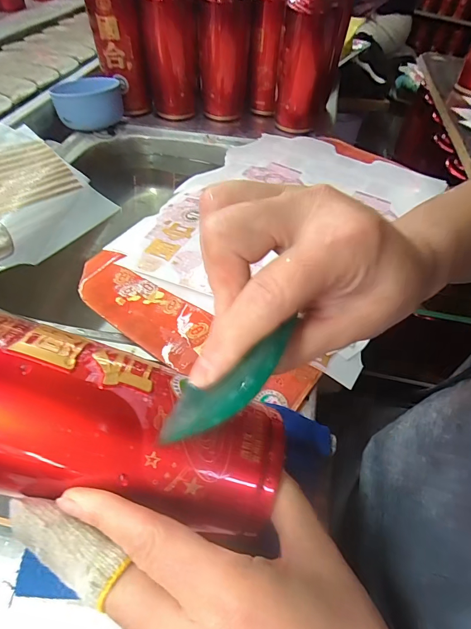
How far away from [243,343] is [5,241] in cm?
32.1

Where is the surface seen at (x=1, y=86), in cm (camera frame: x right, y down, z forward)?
(-37.4, -36.1, 60.0)

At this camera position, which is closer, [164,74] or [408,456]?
[408,456]

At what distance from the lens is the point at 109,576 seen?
5.09 inches

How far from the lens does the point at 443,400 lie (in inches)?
8.99

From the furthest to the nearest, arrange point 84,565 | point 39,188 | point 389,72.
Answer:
point 389,72 → point 39,188 → point 84,565

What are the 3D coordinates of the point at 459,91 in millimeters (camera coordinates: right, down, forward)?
(402, -396, 683)

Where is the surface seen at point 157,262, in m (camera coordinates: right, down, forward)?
(-0.083, -0.054, 0.388)

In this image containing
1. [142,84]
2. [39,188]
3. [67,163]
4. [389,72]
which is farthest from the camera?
[389,72]

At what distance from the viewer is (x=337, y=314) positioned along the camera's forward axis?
160mm

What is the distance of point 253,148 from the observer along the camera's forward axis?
23.38 inches

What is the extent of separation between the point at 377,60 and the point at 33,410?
5.844 feet

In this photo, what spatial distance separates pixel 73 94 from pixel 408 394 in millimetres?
611

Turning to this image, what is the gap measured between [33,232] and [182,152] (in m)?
0.296

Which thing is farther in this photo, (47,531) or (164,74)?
(164,74)

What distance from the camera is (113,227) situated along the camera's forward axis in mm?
585

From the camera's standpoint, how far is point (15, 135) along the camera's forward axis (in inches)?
19.52

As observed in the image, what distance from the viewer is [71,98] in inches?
21.50

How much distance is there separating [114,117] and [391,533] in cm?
65.3

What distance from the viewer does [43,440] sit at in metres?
0.164

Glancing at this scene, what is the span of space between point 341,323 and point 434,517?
0.115 meters

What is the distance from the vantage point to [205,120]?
66.8 cm

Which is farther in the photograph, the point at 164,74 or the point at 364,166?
the point at 164,74
